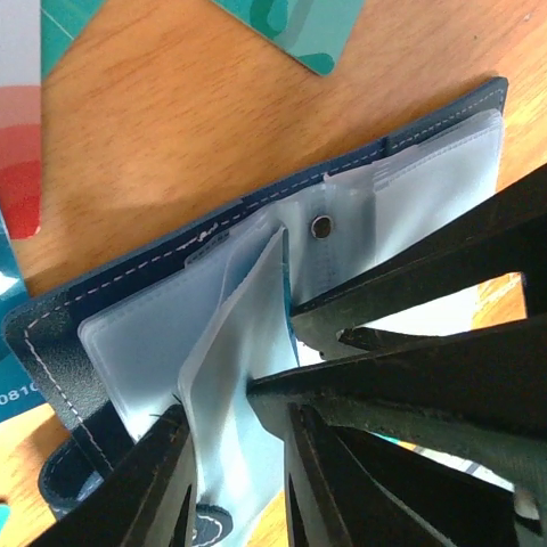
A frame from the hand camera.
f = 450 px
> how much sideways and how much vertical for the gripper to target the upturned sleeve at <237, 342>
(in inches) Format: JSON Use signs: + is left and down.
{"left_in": 0.1, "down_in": -0.4}
